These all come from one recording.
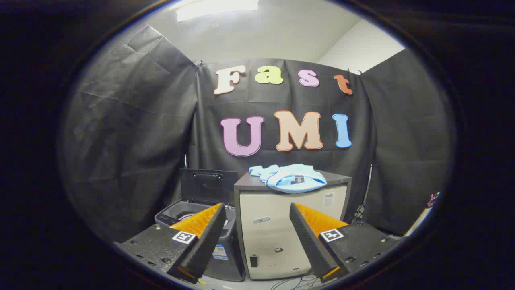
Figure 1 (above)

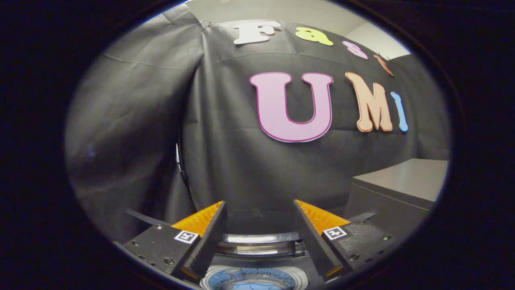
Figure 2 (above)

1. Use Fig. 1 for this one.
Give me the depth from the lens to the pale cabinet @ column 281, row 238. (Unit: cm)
32.9 centimeters
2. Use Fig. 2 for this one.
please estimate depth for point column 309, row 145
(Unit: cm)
42.9 centimeters
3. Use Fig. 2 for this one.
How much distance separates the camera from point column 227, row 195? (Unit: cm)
42.5 centimeters
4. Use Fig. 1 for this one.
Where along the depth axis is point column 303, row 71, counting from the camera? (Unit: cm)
91.8 centimeters
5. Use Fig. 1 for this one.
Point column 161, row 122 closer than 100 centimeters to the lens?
Yes
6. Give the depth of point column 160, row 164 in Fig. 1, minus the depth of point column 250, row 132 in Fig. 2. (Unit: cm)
16.1 centimeters
